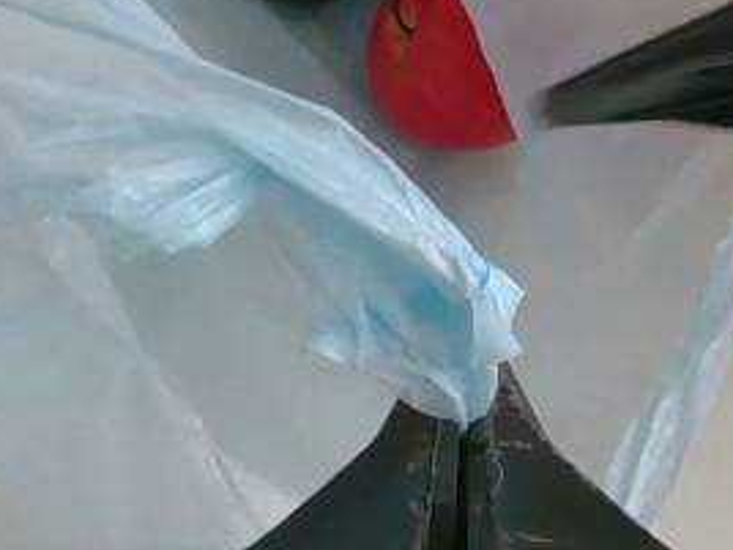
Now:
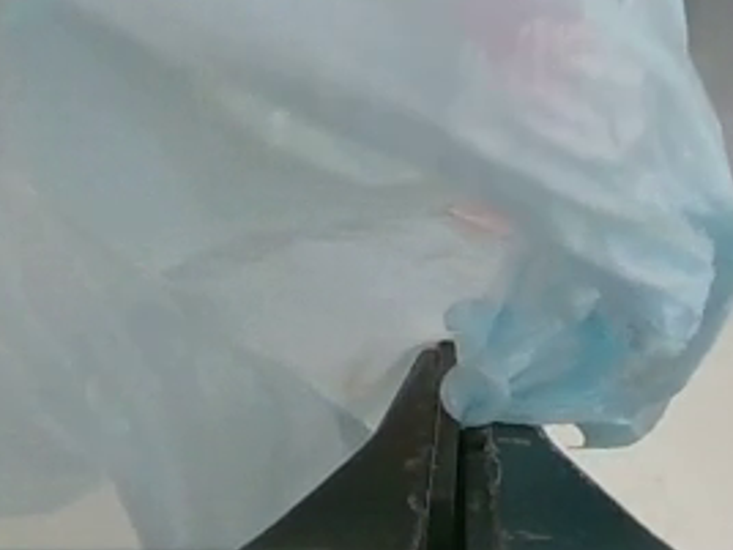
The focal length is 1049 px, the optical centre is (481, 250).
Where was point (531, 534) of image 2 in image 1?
on the gripper
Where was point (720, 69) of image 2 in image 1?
hidden
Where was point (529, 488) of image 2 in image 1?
on the gripper
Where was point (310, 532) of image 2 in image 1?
on the gripper
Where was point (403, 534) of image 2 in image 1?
on the gripper
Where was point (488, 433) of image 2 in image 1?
on the gripper
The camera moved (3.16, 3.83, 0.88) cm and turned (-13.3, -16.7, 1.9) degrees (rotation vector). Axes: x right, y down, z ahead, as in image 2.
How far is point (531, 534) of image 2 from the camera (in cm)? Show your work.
Match in image 1: it moves with the camera, so can't triangulate
Depth by eye ≈ 8.3 cm
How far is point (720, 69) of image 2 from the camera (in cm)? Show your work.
Match in image 1: hidden, so can't triangulate
Depth by eye ≈ 37.1 cm
